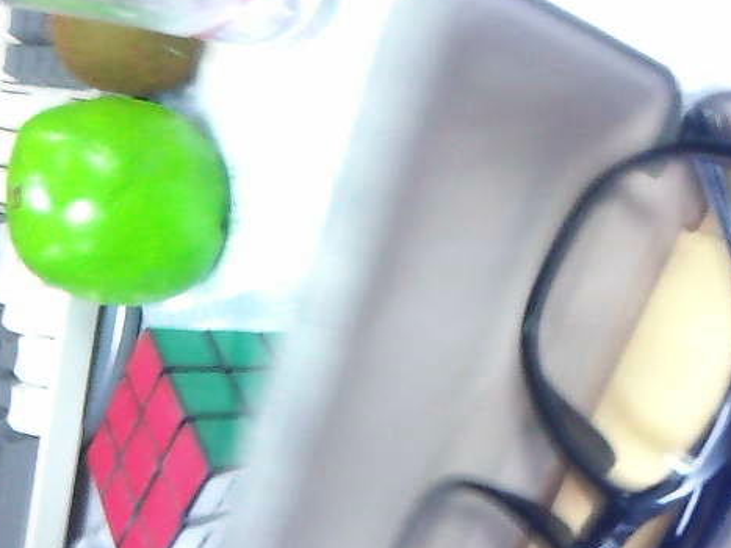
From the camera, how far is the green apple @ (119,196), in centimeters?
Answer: 25.0 cm
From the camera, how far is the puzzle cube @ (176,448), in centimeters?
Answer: 19.3 cm
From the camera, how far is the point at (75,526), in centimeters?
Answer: 36.4 cm
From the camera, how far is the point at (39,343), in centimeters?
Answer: 34.1 cm
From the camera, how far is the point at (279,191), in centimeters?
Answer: 24.7 cm
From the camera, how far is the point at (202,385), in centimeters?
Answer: 20.8 cm
